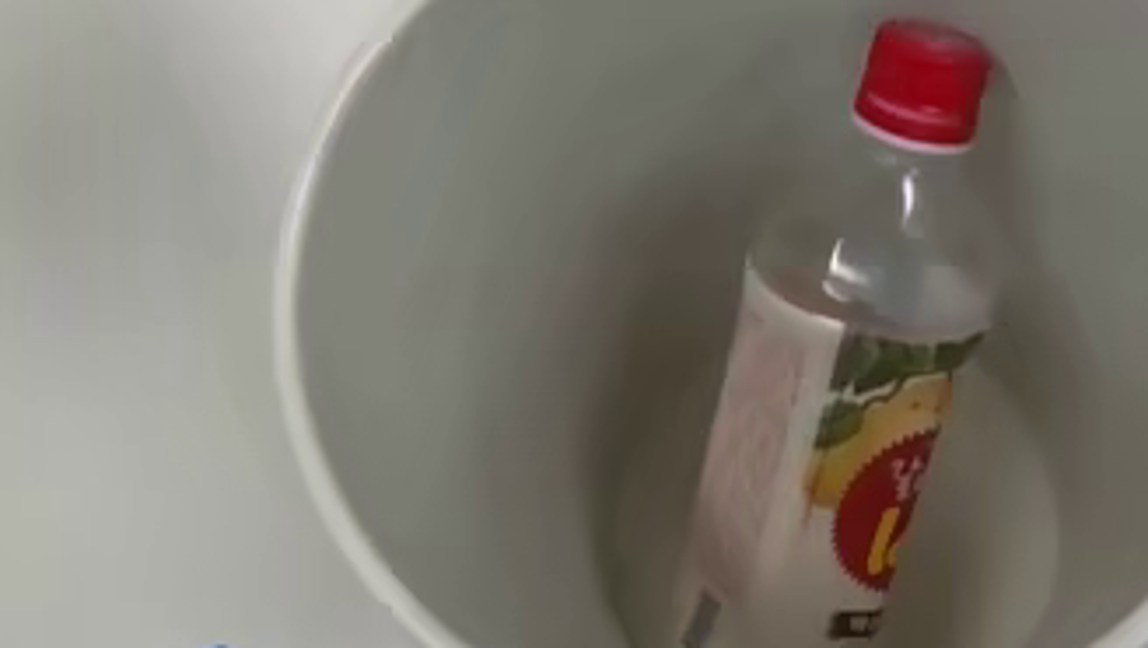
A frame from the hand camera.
1. Tell me if the red cap is wider than 50 mm. Yes or no?
no
2. i need the depth for the bottle at <852, 341>
Roughly 349 mm.
